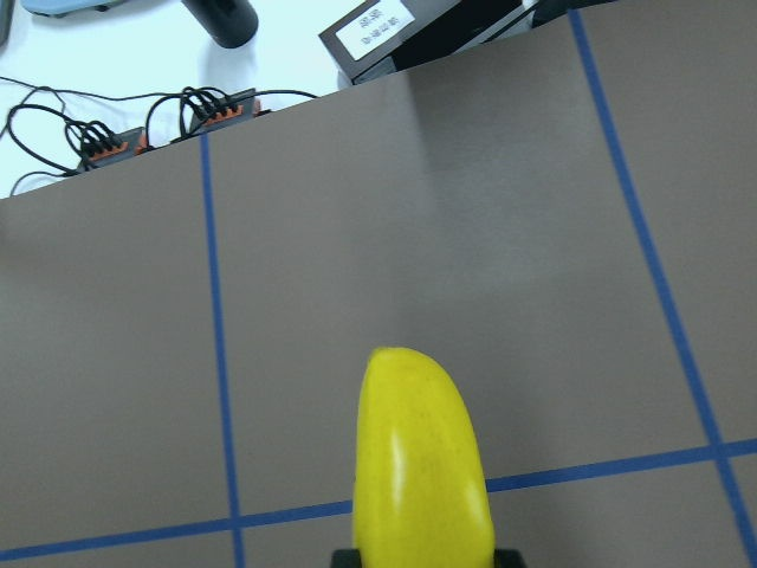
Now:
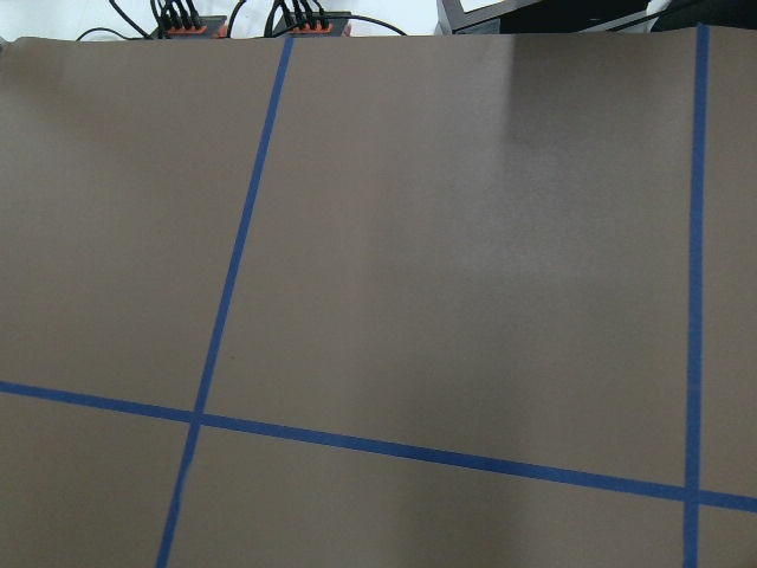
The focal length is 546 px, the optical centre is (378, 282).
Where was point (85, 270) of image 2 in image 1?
[84, 416]
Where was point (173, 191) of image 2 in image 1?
[142, 314]
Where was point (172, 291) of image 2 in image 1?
[172, 410]
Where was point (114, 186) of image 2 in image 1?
[85, 327]
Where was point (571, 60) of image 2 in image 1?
[467, 78]
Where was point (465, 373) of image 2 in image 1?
[466, 398]
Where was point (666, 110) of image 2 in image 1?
[567, 97]
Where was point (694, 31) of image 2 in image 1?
[567, 18]
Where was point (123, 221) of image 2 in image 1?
[105, 358]
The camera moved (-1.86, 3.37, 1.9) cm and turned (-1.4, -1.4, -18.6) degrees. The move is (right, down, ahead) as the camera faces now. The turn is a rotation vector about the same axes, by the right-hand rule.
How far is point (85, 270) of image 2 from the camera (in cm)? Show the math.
Match in image 1: (84, 416)
Lens distortion: small
Without the rotation = (84, 416) rotated by (1.4, 1.4, 18.6) degrees = (77, 304)
Shift in y = 304 - 270 = 34 px
Pixels from centre = 304 - 282 = 22 px
Depth = (focal length · move down - pixels from centre · move ahead) / shift = (546 · 3.37 - 22 · 1.9) / 34 = (1840.02 - 41.8) / 34 = 1798.22 / 34 = 52.9 cm
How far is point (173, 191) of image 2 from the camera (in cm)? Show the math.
Match in image 1: (142, 314)
Lens distortion: small
Without the rotation = (142, 314) rotated by (1.4, 1.4, 18.6) degrees = (162, 227)
Shift in y = 227 - 191 = 36 px
Pixels from centre = 227 - 282 = -55 px
Depth = (focal length · move down - pixels from centre · move ahead) / shift = (546 · 3.37 - (-55) · 1.9) / 36 = (1840.02 - (-104.5)) / 36 = 1944.52 / 36 = 54.0 cm
